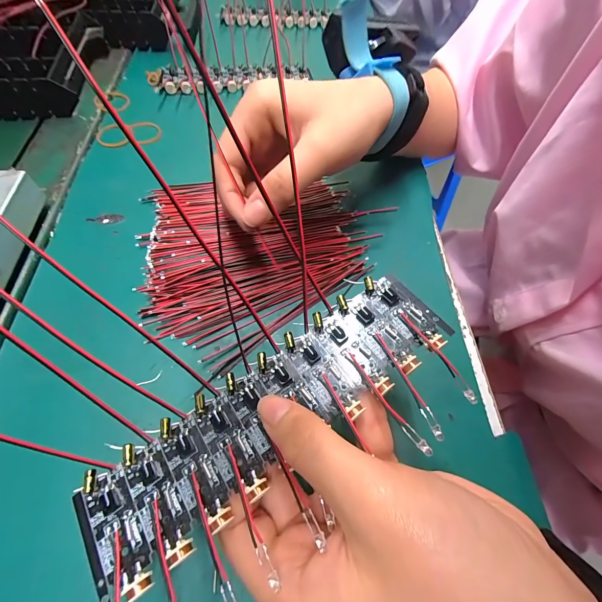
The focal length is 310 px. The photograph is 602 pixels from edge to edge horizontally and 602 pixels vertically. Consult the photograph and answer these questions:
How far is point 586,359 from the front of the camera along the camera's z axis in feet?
0.531

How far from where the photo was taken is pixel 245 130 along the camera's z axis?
16.4 centimetres

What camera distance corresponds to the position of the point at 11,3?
0.323 metres

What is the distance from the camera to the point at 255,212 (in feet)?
0.550

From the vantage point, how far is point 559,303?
17.5 centimetres

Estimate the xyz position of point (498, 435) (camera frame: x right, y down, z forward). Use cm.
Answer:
(11.4, 7.8, 17.7)

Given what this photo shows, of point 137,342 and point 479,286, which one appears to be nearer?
point 137,342

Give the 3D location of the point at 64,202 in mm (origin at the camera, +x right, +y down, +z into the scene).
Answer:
(-188, -79, 245)

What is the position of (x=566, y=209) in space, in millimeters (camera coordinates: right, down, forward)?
(154, -53, 178)

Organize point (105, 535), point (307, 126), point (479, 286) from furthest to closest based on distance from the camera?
1. point (479, 286)
2. point (307, 126)
3. point (105, 535)

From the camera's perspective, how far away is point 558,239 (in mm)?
186

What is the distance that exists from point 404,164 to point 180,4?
398 millimetres

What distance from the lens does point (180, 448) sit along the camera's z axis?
124 millimetres

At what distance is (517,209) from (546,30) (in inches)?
4.67

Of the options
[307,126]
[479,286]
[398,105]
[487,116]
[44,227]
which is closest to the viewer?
[307,126]

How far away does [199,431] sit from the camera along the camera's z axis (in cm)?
12.7

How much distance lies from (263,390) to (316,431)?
1.41 inches

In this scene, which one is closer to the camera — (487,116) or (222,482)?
(222,482)

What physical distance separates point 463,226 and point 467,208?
0.186 feet

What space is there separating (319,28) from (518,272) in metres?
0.428

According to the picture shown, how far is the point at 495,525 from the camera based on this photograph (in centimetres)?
8.5

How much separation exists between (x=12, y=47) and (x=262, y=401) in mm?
450

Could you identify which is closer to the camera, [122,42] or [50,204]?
[50,204]
